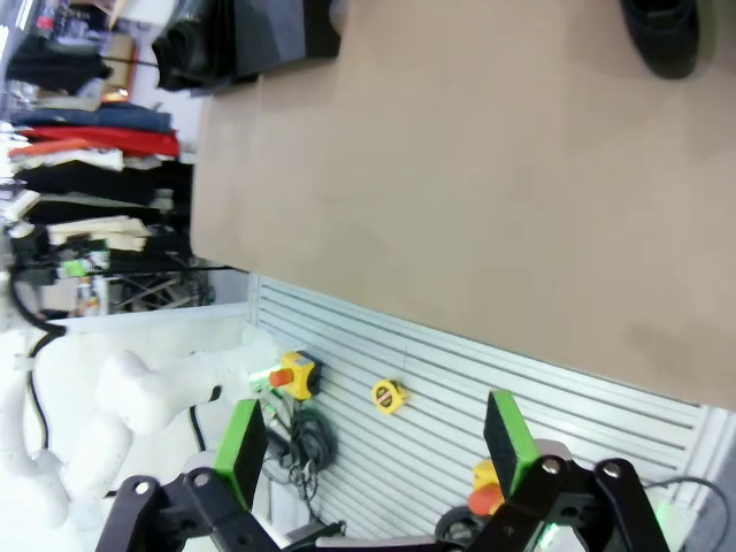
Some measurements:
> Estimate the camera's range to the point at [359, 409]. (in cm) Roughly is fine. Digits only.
81
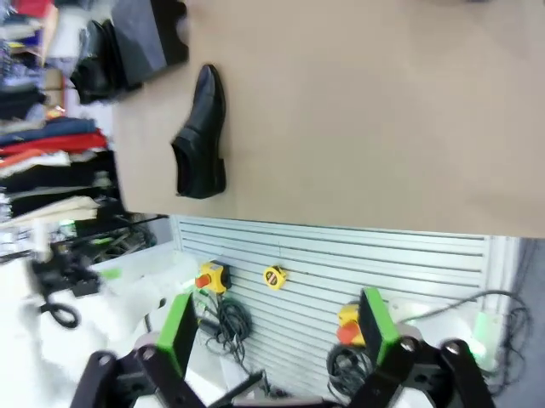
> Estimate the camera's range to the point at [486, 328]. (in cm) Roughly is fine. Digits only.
45
